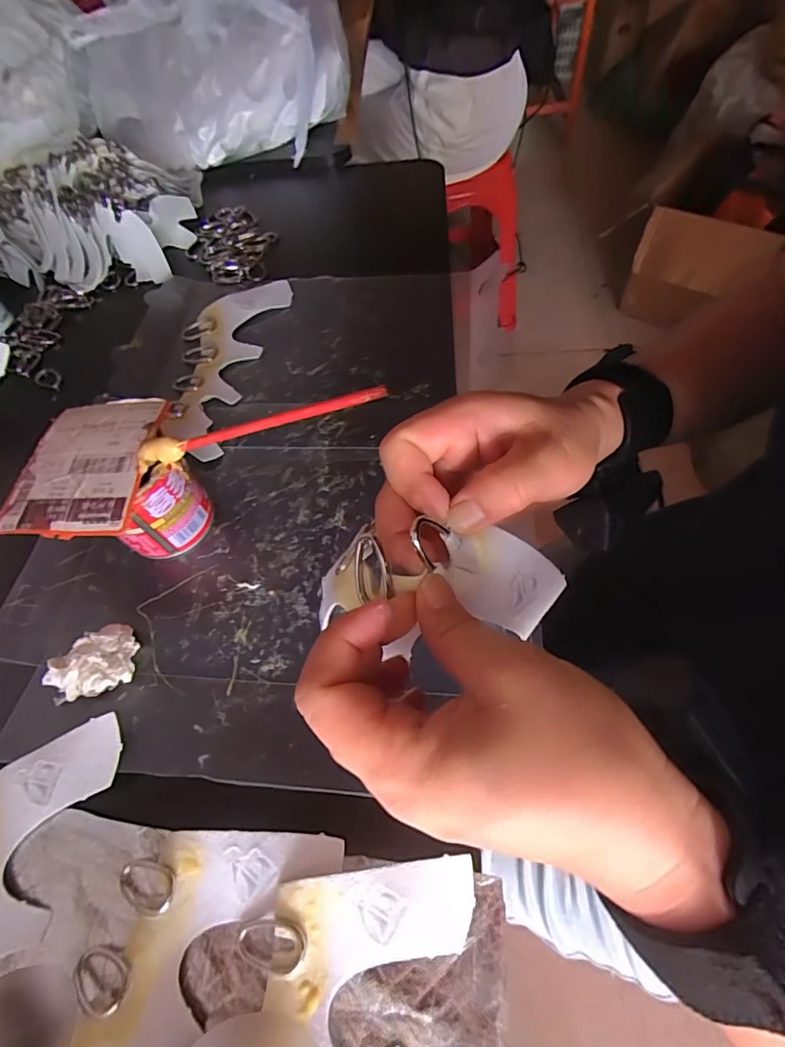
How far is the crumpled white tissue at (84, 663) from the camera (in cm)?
29.3
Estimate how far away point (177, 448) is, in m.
0.26
